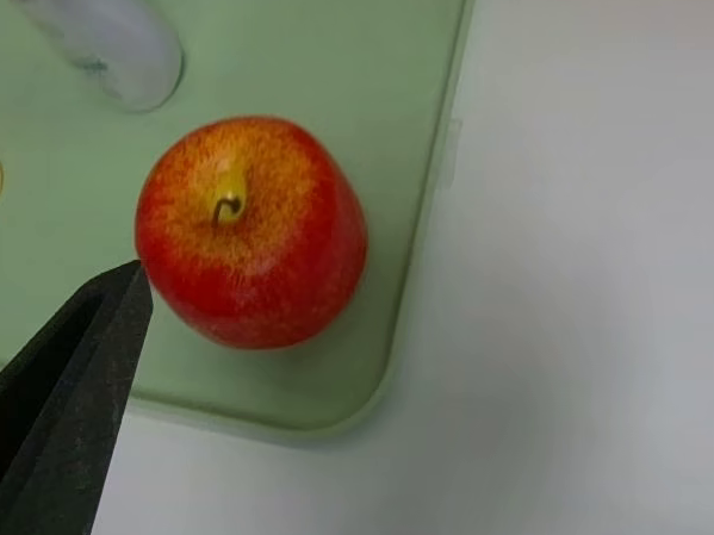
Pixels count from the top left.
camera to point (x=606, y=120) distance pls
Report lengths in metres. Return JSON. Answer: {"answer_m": 0.305}
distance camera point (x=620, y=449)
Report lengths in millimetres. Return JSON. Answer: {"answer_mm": 264}
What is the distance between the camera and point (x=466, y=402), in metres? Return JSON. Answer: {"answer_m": 0.282}
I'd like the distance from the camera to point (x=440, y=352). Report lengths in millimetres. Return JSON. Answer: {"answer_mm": 290}
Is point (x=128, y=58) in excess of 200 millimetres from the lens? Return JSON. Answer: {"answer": true}
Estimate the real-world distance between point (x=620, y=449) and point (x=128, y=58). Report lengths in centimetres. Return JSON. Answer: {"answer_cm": 24.6}
